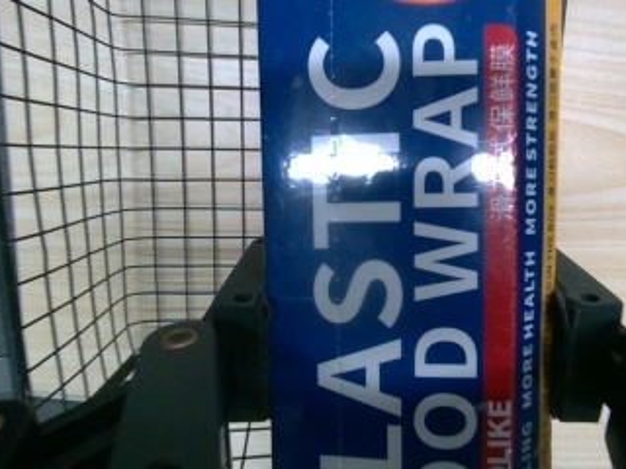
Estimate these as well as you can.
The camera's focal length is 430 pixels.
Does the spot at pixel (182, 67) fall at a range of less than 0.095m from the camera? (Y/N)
N
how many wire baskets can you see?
just one
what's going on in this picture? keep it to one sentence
a black gripper is holding a blue box of plastic food wrap next to a dark wire basket on a light wood surface.
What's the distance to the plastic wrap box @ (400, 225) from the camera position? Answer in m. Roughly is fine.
0.07m
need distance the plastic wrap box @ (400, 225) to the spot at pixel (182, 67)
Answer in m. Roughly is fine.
0.15m
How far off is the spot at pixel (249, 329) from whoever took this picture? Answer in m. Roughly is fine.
0.08m
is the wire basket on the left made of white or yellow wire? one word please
black
